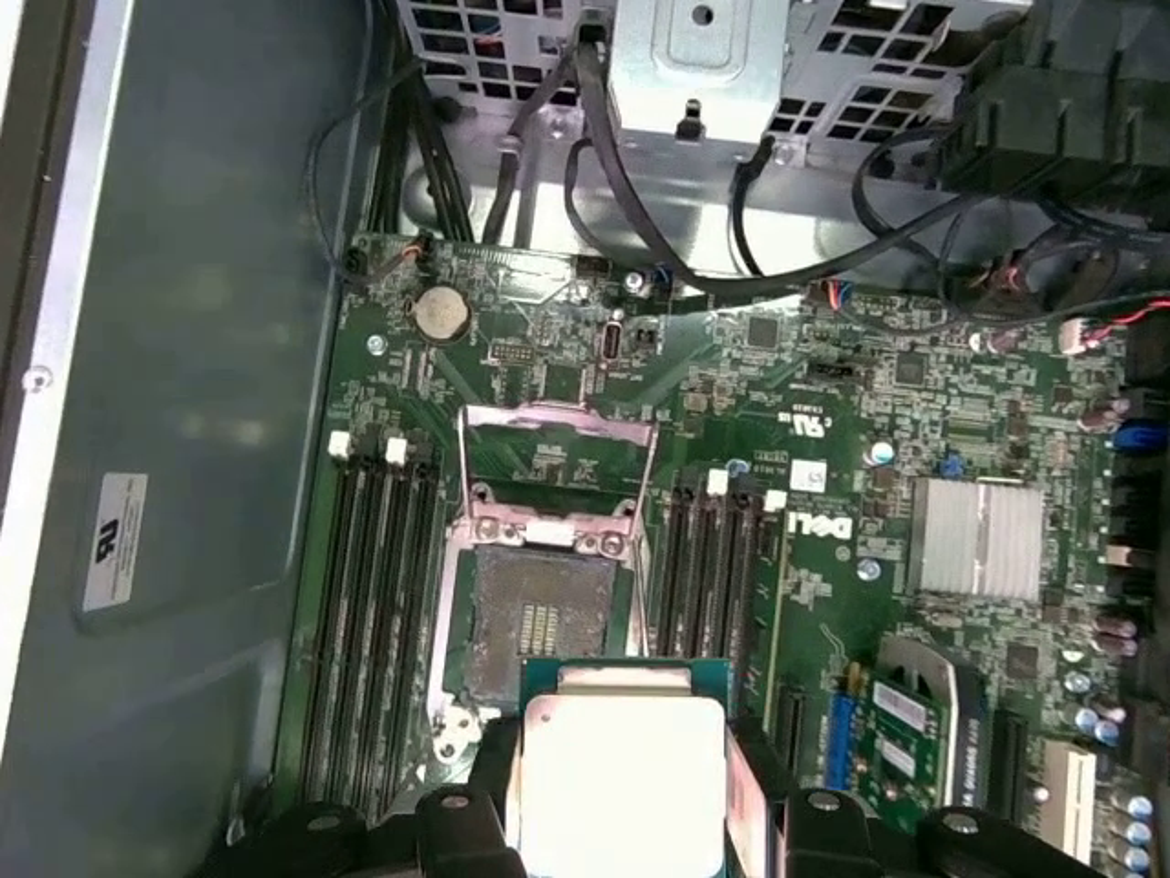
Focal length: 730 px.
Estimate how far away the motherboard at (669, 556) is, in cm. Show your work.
Actual size ≈ 30.6 cm
Edges: (310, 521), (1112, 600)
Apparent size = √((1112 - 310)² + (600 - 521)²) = 806 px
Depth = focal length × actual size / apparent size = 730 × 30.6 / 806 = 27.7 cm
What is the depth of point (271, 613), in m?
0.254
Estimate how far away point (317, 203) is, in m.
0.245
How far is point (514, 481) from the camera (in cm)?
27.5
